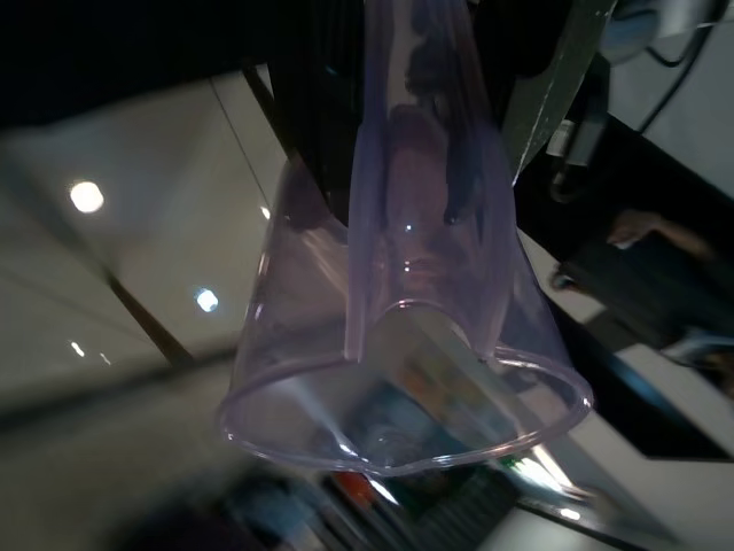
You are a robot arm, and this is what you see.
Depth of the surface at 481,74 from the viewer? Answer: ~0.074 m.
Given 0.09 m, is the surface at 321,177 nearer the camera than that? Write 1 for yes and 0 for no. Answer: 1
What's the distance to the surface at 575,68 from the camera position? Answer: ~0.067 m.
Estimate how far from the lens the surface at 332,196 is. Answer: ~0.073 m.
